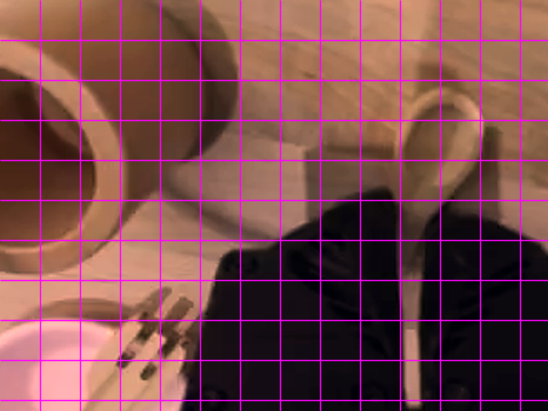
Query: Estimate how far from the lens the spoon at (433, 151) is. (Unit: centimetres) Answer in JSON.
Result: {"estimate_cm": 19.7}
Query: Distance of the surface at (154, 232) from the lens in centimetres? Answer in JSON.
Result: {"estimate_cm": 22.7}
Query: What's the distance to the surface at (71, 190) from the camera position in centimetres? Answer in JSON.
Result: {"estimate_cm": 19.0}
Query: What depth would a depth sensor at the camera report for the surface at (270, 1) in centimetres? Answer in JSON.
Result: {"estimate_cm": 18.5}
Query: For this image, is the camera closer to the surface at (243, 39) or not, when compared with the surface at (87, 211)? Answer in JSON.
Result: {"estimate": false}
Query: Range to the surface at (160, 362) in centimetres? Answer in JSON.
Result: {"estimate_cm": 23.2}
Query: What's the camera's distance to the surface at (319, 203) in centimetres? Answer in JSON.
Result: {"estimate_cm": 21.0}
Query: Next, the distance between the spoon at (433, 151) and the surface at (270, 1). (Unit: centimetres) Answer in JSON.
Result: {"estimate_cm": 6.5}
